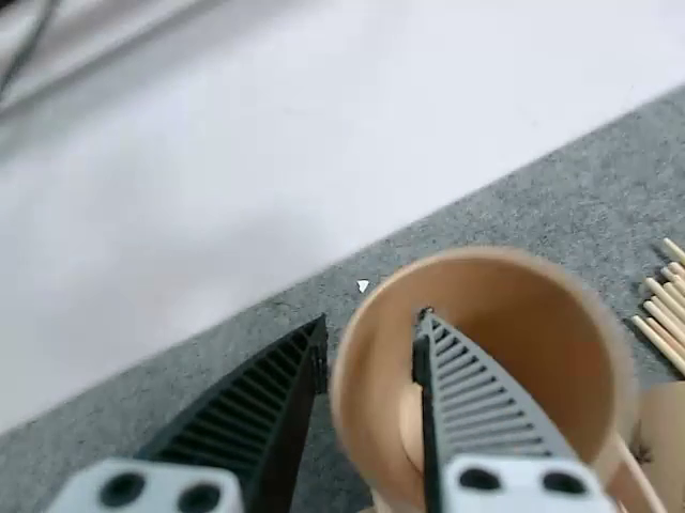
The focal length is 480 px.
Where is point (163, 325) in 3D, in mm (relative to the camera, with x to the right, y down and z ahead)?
(-151, 59, 408)

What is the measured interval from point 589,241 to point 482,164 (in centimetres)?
10.3

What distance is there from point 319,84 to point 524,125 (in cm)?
17.7

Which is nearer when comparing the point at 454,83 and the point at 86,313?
the point at 454,83

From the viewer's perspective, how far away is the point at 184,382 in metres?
0.392

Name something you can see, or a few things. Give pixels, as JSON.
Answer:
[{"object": "tan paper cup", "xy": [524, 320]}]

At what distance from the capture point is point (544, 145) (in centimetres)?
38.5

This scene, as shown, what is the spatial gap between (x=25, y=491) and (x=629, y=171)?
0.532 meters

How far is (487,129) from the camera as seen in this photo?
1.225ft

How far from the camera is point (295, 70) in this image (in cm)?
29.4

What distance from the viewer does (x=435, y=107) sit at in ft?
1.129

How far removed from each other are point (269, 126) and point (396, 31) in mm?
100

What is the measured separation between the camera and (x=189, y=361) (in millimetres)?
401

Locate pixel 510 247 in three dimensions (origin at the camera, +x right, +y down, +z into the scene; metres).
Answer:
(0.121, -0.006, 0.350)

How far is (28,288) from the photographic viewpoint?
33.7 cm

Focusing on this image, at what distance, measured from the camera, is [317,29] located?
0.952 feet

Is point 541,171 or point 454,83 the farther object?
point 541,171

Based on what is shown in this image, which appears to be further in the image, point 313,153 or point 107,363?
point 107,363
